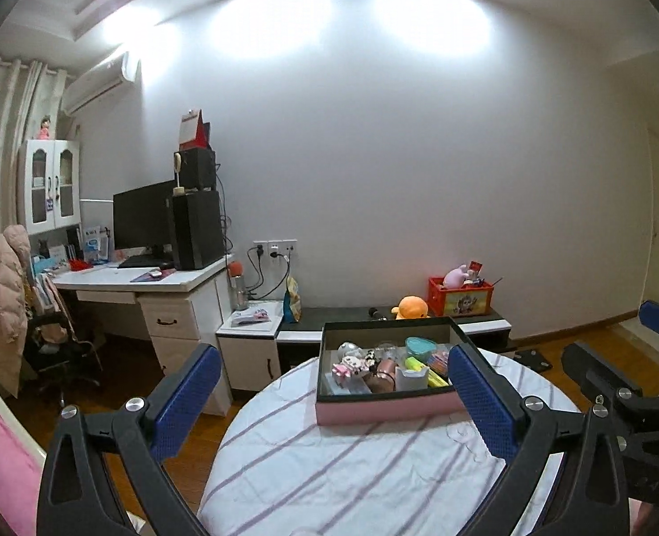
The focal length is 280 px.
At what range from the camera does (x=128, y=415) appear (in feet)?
0.195

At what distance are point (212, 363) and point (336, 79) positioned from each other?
157.5cm

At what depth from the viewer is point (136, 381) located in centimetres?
136.5

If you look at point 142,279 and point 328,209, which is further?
point 328,209

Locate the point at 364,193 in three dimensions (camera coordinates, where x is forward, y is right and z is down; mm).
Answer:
(1409, 187, -396)

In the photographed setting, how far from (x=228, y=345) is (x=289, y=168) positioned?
3.144 ft

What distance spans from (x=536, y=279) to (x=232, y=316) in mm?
1918

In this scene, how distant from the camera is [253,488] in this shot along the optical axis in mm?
241

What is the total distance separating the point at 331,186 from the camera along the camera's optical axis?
1407 mm

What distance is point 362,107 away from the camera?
1291 mm

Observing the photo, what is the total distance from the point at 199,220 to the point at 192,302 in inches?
15.94

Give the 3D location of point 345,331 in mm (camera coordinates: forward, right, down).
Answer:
(568, 33, 133)

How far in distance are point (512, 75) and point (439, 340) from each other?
1797mm

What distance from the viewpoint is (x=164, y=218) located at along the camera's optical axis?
4.302ft

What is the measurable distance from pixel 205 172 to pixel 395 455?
136.6 cm

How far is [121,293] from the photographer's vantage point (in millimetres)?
1018

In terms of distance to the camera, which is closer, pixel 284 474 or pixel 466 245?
pixel 284 474

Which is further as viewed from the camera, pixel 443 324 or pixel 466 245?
pixel 466 245

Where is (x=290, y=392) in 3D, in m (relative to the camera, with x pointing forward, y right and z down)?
(0.434, -0.068, 0.213)

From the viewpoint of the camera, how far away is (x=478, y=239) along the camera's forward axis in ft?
4.722

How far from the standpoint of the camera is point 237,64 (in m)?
1.239

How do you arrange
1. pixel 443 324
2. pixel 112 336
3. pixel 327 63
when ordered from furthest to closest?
pixel 112 336 → pixel 327 63 → pixel 443 324

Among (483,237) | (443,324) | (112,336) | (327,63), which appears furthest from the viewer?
(112,336)
